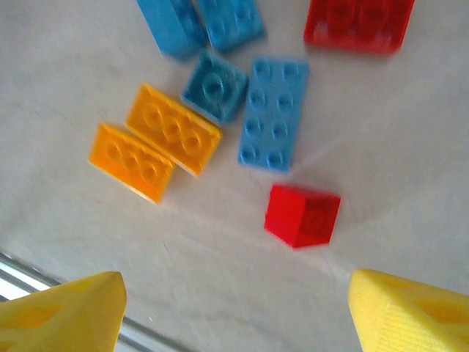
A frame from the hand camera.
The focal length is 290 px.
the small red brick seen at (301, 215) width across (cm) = 4.2
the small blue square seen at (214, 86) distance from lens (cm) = 17.7
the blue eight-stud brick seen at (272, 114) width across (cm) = 3.2
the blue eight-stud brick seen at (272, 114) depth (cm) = 16.6
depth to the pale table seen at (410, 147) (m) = 0.164
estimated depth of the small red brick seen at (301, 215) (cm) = 16.0
